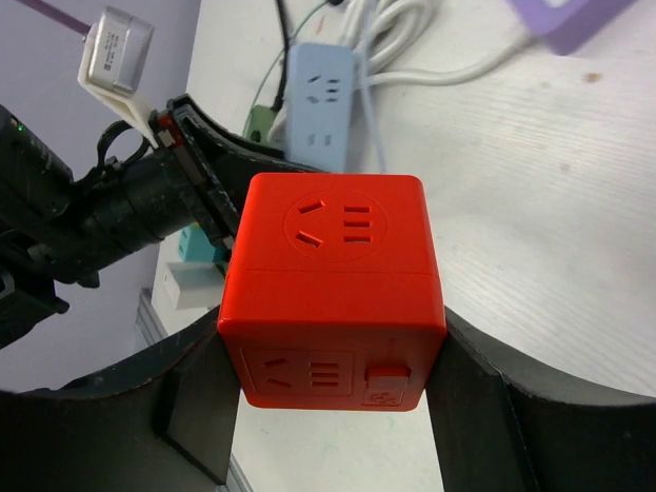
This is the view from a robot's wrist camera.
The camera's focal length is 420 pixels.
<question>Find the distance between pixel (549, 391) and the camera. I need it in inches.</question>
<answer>2.5 in</answer>
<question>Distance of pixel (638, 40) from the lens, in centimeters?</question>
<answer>19.7 cm</answer>
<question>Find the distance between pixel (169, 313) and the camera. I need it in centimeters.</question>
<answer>69.7 cm</answer>
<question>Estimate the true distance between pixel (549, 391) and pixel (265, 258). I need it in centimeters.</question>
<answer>7.6 cm</answer>
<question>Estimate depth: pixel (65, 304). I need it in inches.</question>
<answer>11.6 in</answer>
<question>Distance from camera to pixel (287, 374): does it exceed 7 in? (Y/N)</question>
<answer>N</answer>
